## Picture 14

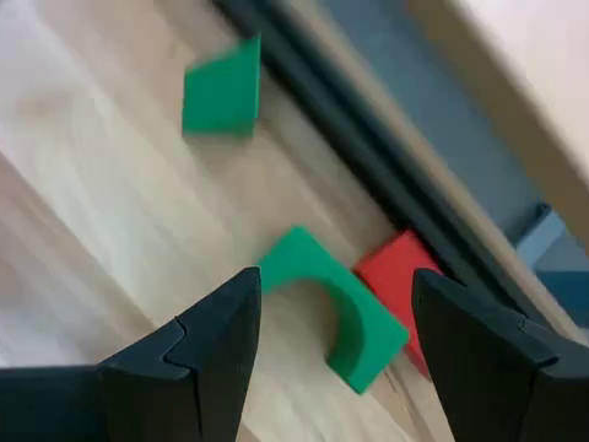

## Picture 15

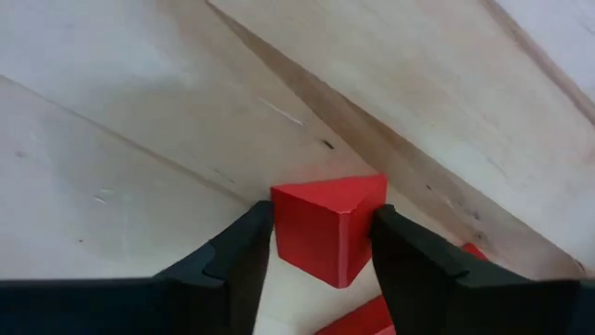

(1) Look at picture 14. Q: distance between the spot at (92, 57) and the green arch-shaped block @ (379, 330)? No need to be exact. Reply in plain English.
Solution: Looks like 161 mm.
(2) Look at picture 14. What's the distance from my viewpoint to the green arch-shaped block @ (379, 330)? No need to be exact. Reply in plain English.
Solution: I'd estimate 156 mm.
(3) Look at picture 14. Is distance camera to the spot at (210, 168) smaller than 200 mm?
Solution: Yes.
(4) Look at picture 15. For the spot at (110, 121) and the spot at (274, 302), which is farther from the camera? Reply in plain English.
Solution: I'd go with the spot at (274, 302).
